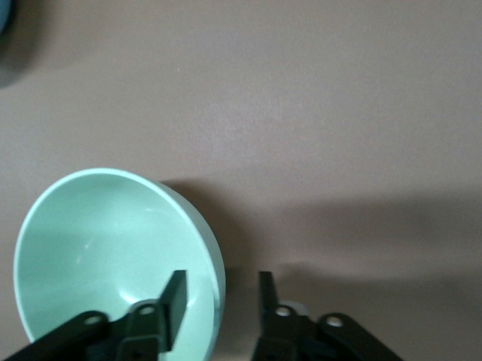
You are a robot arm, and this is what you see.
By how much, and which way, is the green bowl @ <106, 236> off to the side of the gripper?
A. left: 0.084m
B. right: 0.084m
A
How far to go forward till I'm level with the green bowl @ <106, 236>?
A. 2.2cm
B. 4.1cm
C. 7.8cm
B
